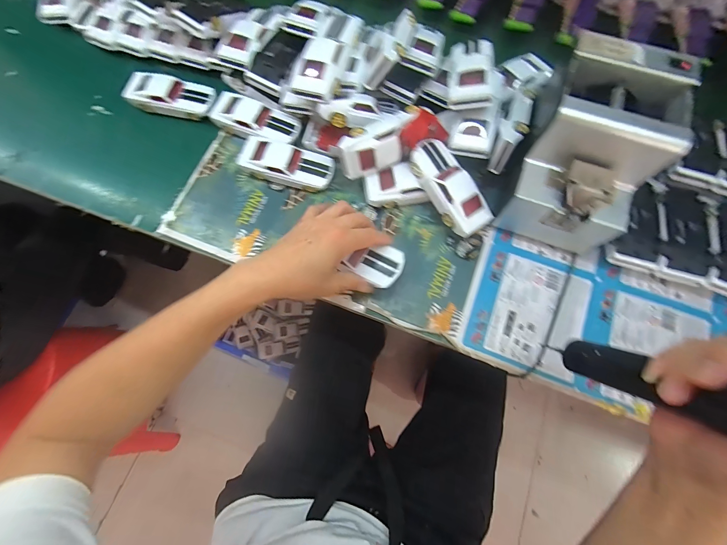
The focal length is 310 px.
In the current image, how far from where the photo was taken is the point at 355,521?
41.0 centimetres

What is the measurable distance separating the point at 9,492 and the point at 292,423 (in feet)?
1.091

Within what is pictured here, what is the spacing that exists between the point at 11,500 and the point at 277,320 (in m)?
0.821

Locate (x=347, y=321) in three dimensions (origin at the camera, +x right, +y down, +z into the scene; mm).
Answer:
(-31, 96, 597)

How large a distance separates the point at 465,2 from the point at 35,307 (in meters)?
1.032

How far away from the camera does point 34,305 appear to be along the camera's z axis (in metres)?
0.648

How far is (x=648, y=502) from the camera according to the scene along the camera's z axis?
0.774 ft

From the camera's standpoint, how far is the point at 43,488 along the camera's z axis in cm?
22.6

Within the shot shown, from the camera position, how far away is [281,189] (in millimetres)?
448

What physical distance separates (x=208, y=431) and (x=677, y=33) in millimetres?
1481

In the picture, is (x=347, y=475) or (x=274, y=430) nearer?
(x=347, y=475)

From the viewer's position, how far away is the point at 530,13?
0.519m

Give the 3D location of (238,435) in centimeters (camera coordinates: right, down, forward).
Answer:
(-41.9, 54.6, 102.4)

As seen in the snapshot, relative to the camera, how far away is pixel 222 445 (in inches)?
39.94

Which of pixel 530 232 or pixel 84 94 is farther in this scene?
pixel 84 94

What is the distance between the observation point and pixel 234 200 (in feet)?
1.454

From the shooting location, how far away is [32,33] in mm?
548

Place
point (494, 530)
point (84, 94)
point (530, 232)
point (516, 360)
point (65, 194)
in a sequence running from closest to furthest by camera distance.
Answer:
point (516, 360) < point (530, 232) < point (65, 194) < point (84, 94) < point (494, 530)

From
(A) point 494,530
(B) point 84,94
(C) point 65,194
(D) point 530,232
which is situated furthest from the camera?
(A) point 494,530

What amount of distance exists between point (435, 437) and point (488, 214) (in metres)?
0.361

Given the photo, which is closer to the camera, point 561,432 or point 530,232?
point 530,232

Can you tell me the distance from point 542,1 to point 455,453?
77.8cm

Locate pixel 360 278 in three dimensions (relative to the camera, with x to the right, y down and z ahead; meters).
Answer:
(-0.004, 0.007, 0.357)
